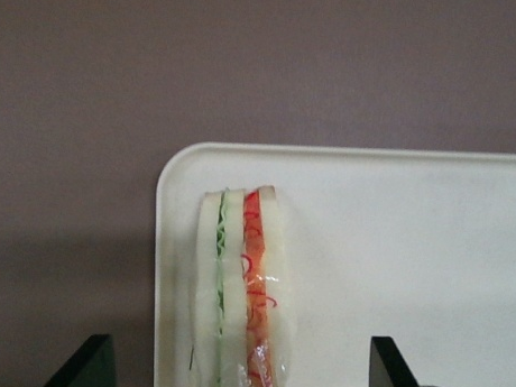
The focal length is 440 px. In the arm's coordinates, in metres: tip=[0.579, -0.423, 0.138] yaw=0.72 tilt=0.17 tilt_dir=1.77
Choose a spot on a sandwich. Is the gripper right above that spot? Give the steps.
Sandwich: at (239, 315)
Spot straight below the gripper: (243, 297)
Gap right in the image ≈ -0.002 m
Gap up in the image ≈ -0.009 m
Image right, in the arm's axes = (cos(yaw), sin(yaw)) = (cos(0.72), sin(0.72)) = (0.752, 0.659)
Image up, in the arm's axes = (-sin(yaw), cos(yaw)) = (-0.659, 0.752)
Move = gap right × image right + gap up × image up = -0.002 × (0.752, 0.659) + (-0.009) × (-0.659, 0.752) = (0.004, -0.008) m
Target = tip + move = (0.579, -0.423) + (0.004, -0.008) = (0.583, -0.431) m
Distance to move = √(0.004² + (-0.008)²) = 0.009 m
Lined up (within 0.02 m)? 0.009 < 0.02, so yes
